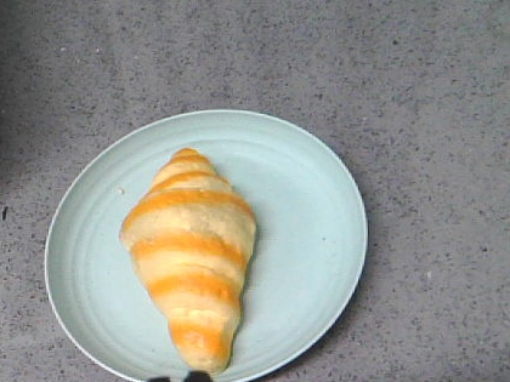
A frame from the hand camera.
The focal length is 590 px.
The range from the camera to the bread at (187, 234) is 341mm.
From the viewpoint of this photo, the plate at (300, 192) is 389mm away.
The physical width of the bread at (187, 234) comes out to 74mm.
